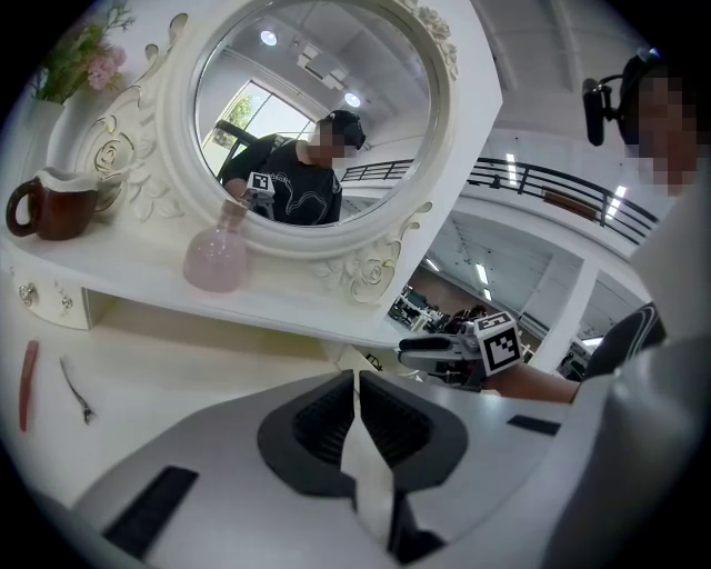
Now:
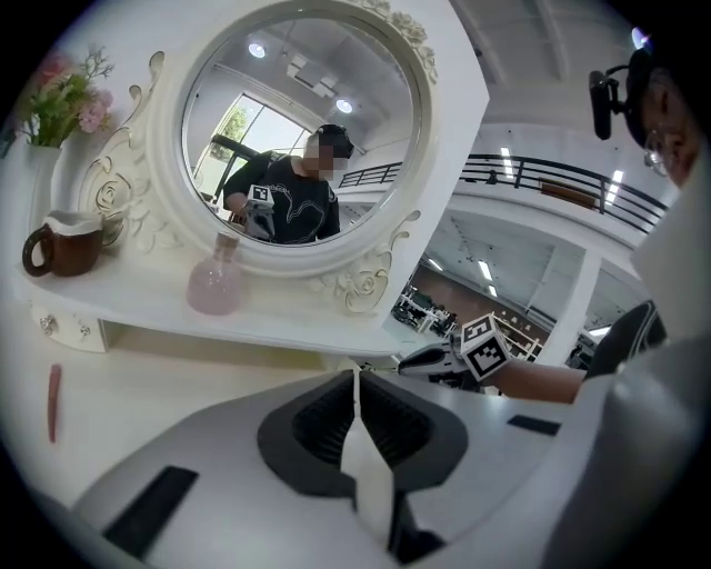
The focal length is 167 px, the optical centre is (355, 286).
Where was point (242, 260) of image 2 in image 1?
[247, 235]
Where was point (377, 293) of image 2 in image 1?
[383, 284]
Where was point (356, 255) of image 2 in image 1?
[365, 241]
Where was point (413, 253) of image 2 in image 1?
[421, 247]
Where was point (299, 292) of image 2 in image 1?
[304, 276]
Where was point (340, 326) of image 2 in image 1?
[345, 314]
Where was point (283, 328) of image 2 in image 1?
[288, 311]
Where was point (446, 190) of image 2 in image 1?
[455, 187]
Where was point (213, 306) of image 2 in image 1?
[212, 281]
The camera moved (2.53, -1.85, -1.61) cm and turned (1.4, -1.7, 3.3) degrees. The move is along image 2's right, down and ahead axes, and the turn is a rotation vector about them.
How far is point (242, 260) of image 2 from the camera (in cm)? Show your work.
In image 1: (247, 235)
Lens distortion: too large to triangulate
Depth ~ 23.3 cm
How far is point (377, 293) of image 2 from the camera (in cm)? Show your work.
In image 1: (383, 284)
Lens distortion: small
With the camera's turn undone = (383, 284) rotated by (-1.4, 1.7, -3.3) degrees = (388, 286)
Shift in x = 388 - 377 = 11 px
Pixels from centre = 388 - 355 = 33 px
Depth = (focal length * move right - pixels from centre * move ahead) / shift = (167 * 2.53 - 33 * (-1.61)) / 11 = (422.51 - (-53.13)) / 11 = 475.64 / 11 = 43.2 cm
